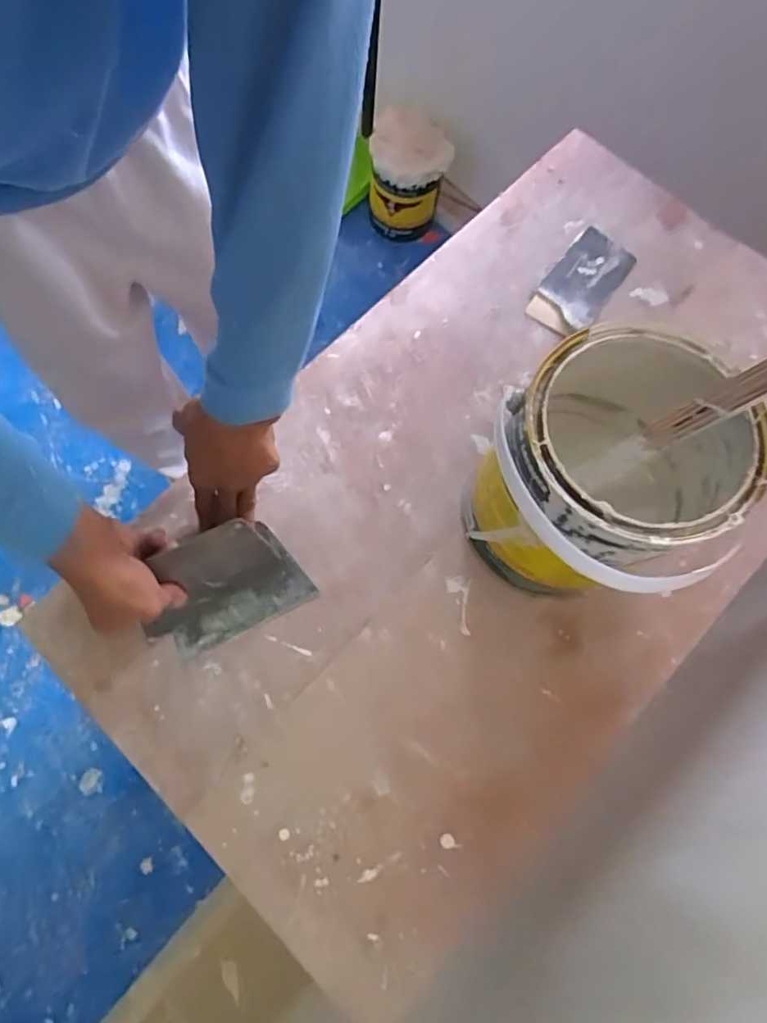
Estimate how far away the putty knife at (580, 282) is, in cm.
66.1
